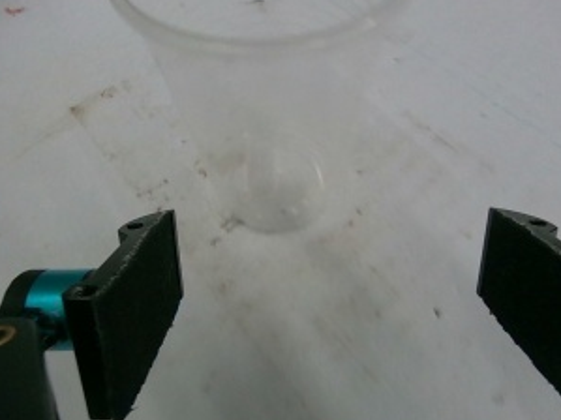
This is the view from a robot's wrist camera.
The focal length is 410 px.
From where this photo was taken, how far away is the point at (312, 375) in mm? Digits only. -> 133
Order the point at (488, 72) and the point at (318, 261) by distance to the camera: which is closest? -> point at (318, 261)
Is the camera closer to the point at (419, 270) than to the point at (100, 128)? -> Yep.
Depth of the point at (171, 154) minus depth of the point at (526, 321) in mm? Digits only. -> 95
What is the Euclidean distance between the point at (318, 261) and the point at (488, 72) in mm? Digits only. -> 138
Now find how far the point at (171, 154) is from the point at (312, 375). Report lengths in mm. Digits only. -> 108
